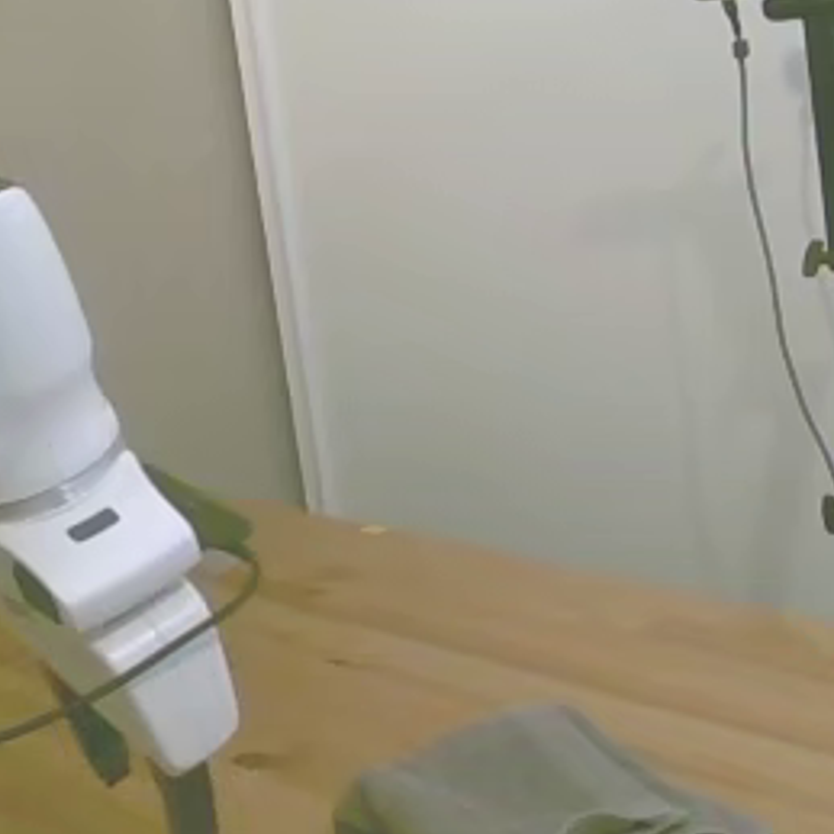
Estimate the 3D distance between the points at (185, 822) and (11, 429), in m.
0.217
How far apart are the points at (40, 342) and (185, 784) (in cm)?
22.4
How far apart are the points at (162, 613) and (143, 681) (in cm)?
2.8
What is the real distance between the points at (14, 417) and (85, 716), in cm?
22.2
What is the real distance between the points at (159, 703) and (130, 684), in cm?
1.5
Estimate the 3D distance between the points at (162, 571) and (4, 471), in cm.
7.7
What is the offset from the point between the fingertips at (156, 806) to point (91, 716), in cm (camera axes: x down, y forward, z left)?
-4.3, 1.1, 3.6
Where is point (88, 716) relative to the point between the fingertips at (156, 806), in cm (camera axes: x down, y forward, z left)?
-4.4, 1.0, 3.7
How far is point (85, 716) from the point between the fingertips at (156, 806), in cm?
5.9
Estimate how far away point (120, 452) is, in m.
0.554
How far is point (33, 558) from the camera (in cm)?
51.3
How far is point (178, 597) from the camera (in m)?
0.524
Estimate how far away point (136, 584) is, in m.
0.507
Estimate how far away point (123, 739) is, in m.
0.677
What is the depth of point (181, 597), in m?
0.524
